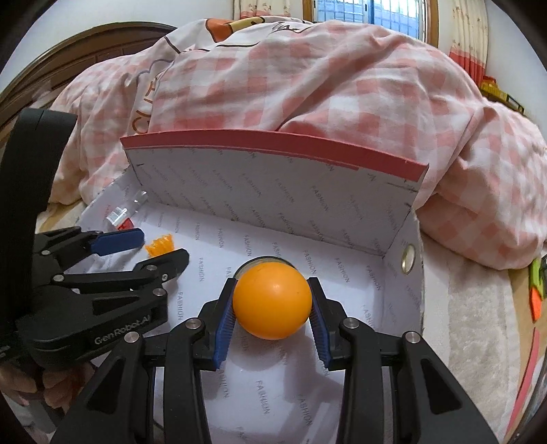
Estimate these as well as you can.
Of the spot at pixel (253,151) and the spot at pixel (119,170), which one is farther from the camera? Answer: the spot at pixel (119,170)
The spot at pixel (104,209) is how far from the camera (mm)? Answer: approx. 173 mm
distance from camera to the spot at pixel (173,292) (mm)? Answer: approx. 145 mm
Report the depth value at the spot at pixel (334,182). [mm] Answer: approx. 130 mm
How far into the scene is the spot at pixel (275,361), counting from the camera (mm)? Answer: approx. 109 mm
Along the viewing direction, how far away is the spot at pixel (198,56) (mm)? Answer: approx. 156 mm
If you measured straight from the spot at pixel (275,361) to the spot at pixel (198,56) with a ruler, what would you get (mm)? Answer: approx. 272 mm
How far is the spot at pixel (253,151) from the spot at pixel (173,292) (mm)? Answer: approx. 121 mm
